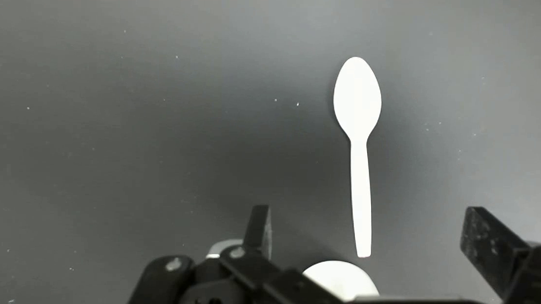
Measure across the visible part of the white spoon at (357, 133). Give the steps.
Real size ≈ 14.5 cm
Opposite edges: (357, 57), (357, 254)
Apparent size = 254 − 57 = 197 px
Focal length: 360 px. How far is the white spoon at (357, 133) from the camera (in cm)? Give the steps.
Depth = focal length × real size / apparent size = 360 × 14.5 / 197 = 26.5 cm
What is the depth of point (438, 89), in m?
0.243
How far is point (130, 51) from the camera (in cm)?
23.8
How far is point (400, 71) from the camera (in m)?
0.240
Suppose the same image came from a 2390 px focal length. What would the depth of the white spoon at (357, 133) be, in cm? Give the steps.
Depth = focal length × real size / apparent size = 2390 × 14.5 / 197 = 175.9 cm
